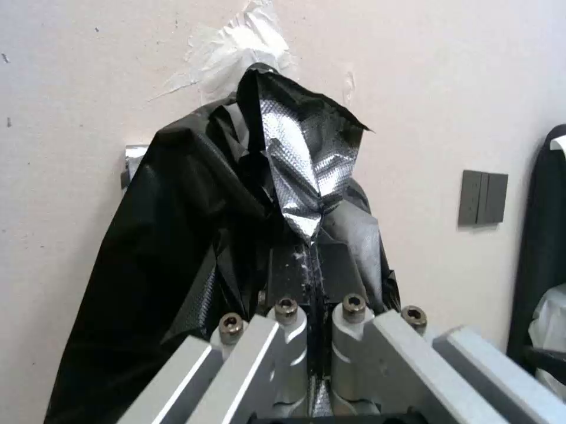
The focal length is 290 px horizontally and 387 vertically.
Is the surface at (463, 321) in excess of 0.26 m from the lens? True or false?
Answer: True.
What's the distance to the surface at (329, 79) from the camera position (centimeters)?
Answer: It's 39.8 cm away.
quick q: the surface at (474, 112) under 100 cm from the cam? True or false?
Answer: True.
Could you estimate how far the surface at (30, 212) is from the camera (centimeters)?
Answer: The depth is 26.4 cm.
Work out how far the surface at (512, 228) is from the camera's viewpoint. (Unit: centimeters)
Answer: 68.6 cm, roughly.
